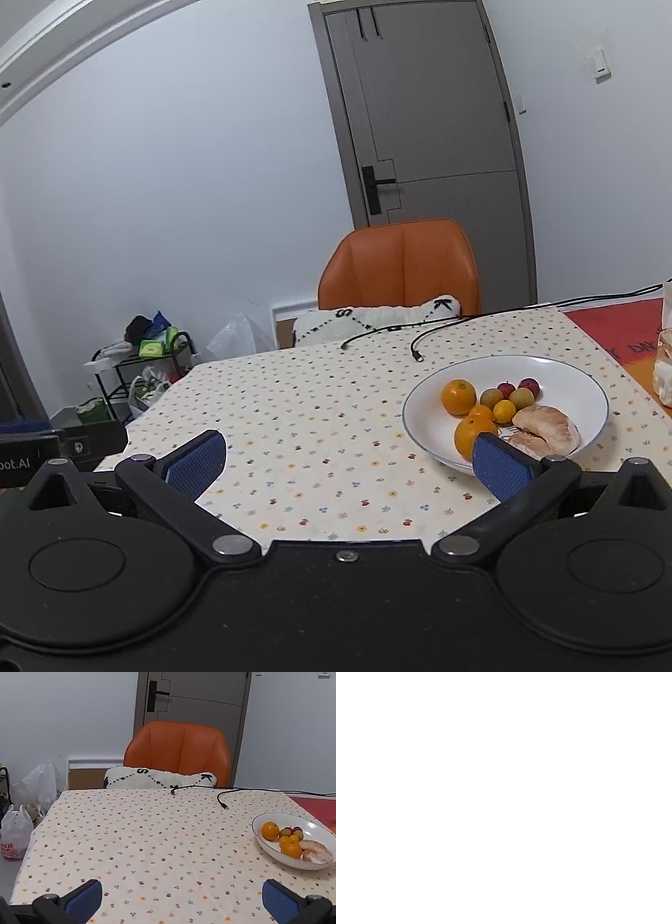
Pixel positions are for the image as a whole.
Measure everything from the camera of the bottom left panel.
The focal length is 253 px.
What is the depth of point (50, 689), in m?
1.423
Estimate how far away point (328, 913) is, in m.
0.080
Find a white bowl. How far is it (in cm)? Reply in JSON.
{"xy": [326, 835], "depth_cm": 50.9}
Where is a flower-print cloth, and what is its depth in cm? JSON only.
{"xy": [151, 850], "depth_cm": 44.7}
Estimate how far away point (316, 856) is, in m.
0.414
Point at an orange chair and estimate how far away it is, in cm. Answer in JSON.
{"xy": [178, 752], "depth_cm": 113.2}
